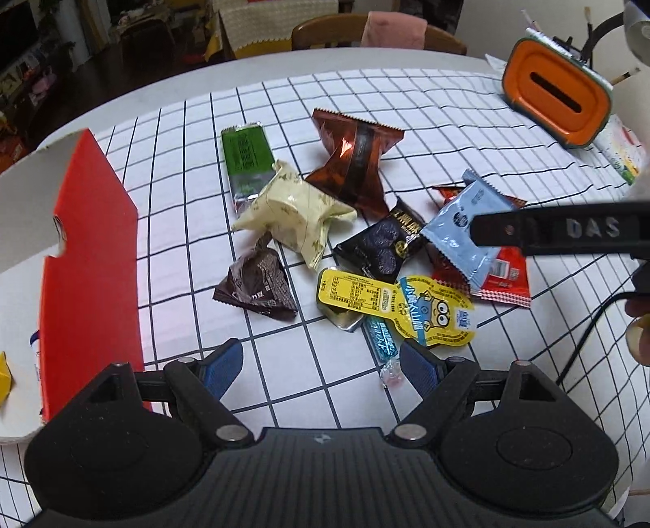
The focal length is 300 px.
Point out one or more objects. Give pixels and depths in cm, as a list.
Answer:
- checked tablecloth (366, 102): 35.7 cm
- yellow cartoon-faced pouch (406, 305): 20.5 cm
- cream crinkled packet (293, 211): 20.7 cm
- dark brown wrapper (256, 284): 19.3 cm
- red box (89, 260): 15.3 cm
- green bar (246, 163): 26.4 cm

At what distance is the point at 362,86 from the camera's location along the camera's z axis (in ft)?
1.246

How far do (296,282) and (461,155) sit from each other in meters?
0.250

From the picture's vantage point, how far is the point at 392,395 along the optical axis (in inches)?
7.55

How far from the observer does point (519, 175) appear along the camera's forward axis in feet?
1.018

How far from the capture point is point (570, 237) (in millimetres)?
87

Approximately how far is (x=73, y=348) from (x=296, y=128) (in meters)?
0.307

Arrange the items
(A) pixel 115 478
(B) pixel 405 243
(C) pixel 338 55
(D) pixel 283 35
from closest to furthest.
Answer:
1. (A) pixel 115 478
2. (B) pixel 405 243
3. (C) pixel 338 55
4. (D) pixel 283 35

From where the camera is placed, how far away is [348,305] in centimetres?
19.6

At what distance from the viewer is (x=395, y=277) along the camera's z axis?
0.215 meters

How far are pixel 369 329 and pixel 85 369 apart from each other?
7.04 inches

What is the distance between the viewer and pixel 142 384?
0.276 feet

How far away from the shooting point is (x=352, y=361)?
7.99 inches

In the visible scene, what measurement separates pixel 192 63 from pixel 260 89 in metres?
2.257

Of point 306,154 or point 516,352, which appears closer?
point 516,352

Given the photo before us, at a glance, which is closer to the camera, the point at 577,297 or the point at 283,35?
the point at 577,297

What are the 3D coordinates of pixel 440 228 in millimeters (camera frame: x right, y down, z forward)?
(87, -31, 209)

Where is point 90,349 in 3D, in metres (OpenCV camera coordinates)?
(-0.129, 0.043, 0.130)
